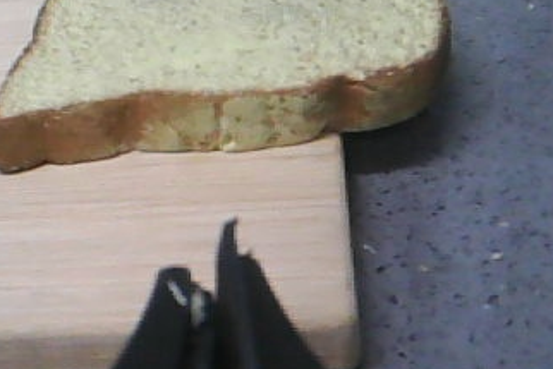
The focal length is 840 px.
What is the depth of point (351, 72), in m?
0.243
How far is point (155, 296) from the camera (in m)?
0.102
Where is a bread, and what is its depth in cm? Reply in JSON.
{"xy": [279, 48], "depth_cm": 26.3}
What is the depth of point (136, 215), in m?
0.228
